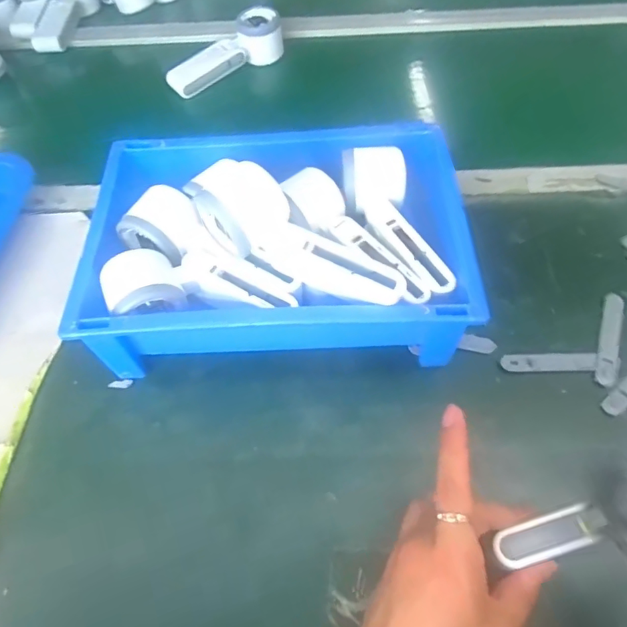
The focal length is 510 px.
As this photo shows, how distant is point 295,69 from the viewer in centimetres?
75.4

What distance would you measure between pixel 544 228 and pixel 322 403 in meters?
0.278

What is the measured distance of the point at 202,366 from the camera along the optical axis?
0.442m

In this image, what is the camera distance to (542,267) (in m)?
0.478

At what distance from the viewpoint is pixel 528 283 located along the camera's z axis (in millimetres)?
467

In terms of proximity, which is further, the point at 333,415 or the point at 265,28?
the point at 265,28

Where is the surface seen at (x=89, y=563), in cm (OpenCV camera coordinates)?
(-15.8, 17.6, 35.8)

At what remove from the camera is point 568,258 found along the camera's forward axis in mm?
479

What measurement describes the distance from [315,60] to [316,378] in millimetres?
539

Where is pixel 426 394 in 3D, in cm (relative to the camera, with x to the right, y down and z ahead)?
(9.3, 6.7, 41.7)

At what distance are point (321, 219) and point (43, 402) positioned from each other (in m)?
0.279

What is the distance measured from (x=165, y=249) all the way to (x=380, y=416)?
22.1cm

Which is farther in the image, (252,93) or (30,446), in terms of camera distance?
(252,93)

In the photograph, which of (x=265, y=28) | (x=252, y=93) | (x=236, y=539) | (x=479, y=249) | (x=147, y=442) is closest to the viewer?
(x=236, y=539)

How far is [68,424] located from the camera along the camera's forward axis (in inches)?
16.24

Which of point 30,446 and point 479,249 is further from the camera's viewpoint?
point 479,249

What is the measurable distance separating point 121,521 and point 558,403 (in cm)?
34.7

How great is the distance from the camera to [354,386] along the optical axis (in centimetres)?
42.4

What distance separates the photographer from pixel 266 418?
16.32 inches

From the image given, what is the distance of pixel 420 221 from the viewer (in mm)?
460

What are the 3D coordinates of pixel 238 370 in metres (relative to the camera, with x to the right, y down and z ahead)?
(-0.065, 0.049, 0.439)

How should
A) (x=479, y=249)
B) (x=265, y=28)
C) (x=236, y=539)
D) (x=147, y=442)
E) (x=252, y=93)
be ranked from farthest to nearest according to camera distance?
1. (x=252, y=93)
2. (x=265, y=28)
3. (x=479, y=249)
4. (x=147, y=442)
5. (x=236, y=539)

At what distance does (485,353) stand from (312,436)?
0.162 metres
